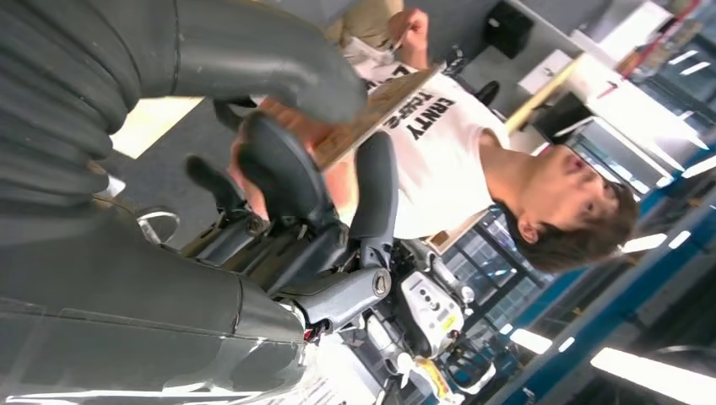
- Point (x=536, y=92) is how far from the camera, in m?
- 2.488 m
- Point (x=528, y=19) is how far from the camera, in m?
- 2.547 m
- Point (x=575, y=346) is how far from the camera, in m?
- 3.425 m
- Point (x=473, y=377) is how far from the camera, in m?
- 1.799 m
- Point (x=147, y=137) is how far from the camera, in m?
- 0.514 m
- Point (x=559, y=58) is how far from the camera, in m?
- 2.471 m
